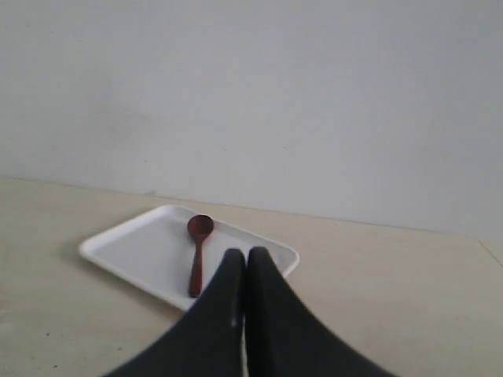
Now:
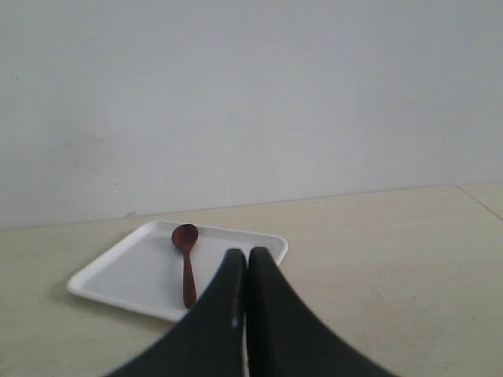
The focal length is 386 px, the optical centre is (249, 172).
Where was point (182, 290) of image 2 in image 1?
[189, 278]
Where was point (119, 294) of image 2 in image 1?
[127, 267]
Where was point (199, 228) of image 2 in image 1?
[215, 222]
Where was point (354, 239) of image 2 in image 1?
[367, 269]
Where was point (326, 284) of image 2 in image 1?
[332, 306]
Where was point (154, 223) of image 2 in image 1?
[172, 207]
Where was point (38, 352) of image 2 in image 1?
[40, 305]
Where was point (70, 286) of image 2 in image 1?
[81, 249]
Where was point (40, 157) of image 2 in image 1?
[78, 119]
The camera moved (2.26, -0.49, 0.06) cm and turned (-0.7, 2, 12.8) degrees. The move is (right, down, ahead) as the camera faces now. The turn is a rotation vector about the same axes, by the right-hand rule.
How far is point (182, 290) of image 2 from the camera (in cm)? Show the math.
Match in image 1: (189, 278)
Lens distortion: small
Without the rotation = (189, 278) rotated by (0.7, -2, -12.8) degrees = (200, 286)
Parallax in x = 200 − 182 = 18 px
Pixels from centre = 200 − 249 = -49 px
Depth = (focal length × move right − pixels from centre × move ahead) ÷ parallax = (386 × 2.26 − (-49) × 0.06) ÷ 18 = (872.36 − (-2.94)) ÷ 18 = 875.3 ÷ 18 = 48.6 cm
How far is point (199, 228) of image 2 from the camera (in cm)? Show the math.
Match in image 1: (215, 222)
Lens distortion: small
Without the rotation = (215, 222) rotated by (0.7, -2, -12.8) degrees = (213, 225)
Parallax in x = 213 − 199 = 14 px
Pixels from centre = 213 − 249 = -36 px
Depth = (focal length × move right − pixels from centre × move ahead) ÷ parallax = (386 × 2.26 − (-36) × 0.06) ÷ 14 = (872.36 − (-2.16)) ÷ 14 = 874.52 ÷ 14 = 62.5 cm
